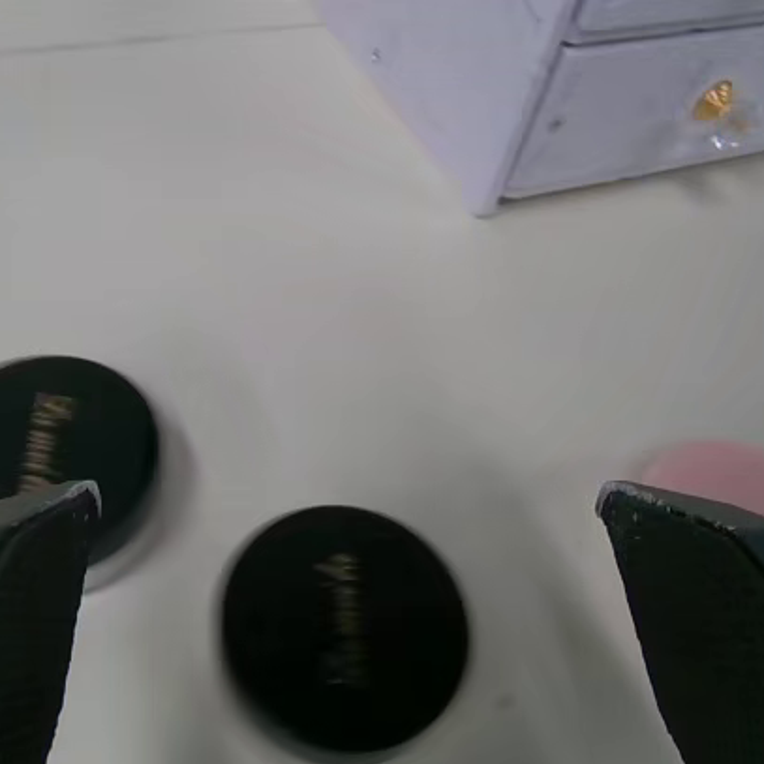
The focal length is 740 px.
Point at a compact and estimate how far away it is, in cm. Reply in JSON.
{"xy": [346, 627], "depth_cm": 14.4}
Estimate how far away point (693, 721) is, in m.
0.08
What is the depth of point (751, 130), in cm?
27.7
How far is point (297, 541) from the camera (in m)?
0.15
